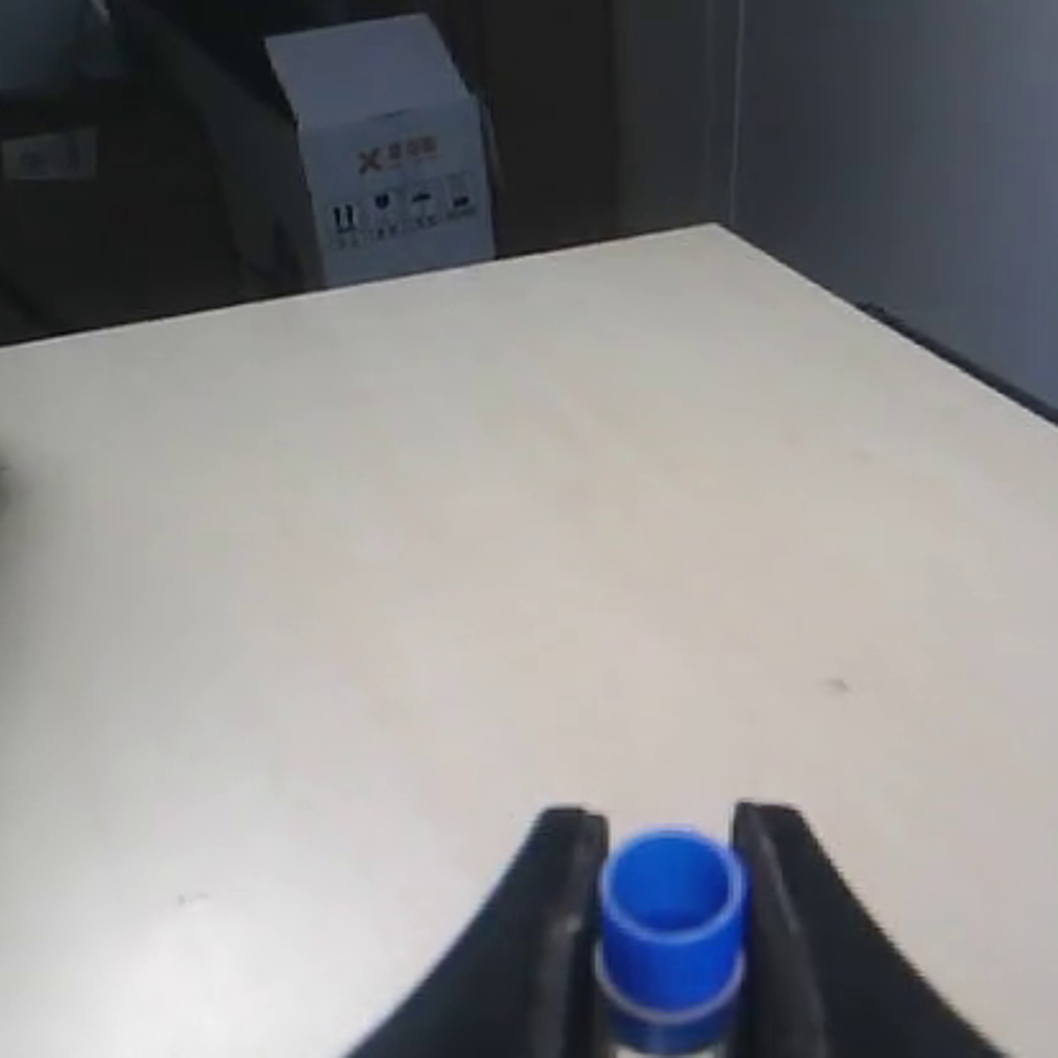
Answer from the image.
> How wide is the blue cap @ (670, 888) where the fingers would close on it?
0.4 in
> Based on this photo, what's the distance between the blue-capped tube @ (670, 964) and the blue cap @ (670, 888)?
0.4 in
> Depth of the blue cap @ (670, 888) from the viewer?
4.1 in
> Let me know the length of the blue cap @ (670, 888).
0.7 in
